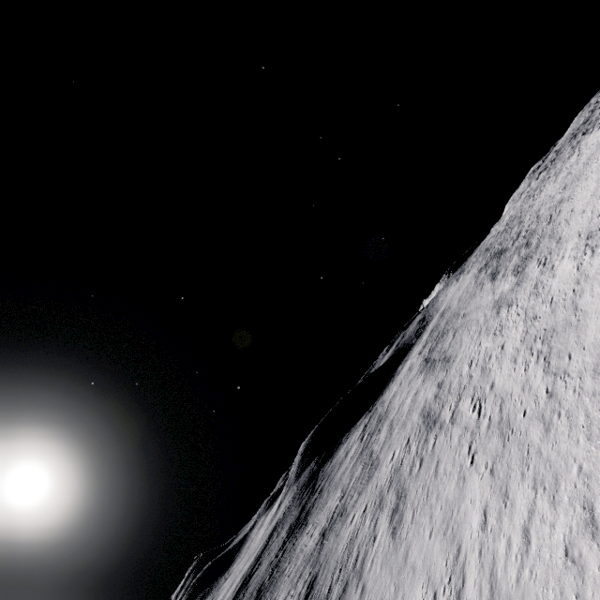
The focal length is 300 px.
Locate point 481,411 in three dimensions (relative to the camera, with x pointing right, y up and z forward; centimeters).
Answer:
(1072, -657, 1773)

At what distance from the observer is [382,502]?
1033 inches

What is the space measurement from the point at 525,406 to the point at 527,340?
4.71 meters

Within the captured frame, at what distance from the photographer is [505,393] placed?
15.9m

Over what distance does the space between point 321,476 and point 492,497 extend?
192 ft

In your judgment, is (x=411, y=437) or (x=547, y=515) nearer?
(x=547, y=515)

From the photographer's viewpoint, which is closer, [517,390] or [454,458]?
[517,390]

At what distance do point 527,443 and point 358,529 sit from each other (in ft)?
74.5

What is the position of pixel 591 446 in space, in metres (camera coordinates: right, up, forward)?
(8.49, -4.28, 8.75)

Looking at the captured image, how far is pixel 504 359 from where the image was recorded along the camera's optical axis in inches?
717

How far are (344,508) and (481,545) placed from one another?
28587 millimetres

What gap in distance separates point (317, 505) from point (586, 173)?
55516 millimetres

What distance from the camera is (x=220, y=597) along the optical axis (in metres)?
71.8

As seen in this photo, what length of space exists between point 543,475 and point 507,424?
429 cm

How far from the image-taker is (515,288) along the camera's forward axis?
24141mm

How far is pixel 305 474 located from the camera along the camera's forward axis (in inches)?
3086

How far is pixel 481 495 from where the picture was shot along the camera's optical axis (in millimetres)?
13422

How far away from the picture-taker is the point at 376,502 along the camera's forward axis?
27.5 meters

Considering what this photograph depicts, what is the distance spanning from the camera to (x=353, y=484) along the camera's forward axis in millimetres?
38500

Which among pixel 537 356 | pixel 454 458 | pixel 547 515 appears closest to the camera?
pixel 547 515

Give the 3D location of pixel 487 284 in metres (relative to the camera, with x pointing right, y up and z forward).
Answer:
(22.30, 1.84, 35.59)

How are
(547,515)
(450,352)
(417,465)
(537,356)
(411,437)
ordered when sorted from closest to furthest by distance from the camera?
(547,515)
(537,356)
(417,465)
(411,437)
(450,352)

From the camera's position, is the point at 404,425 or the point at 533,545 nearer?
the point at 533,545
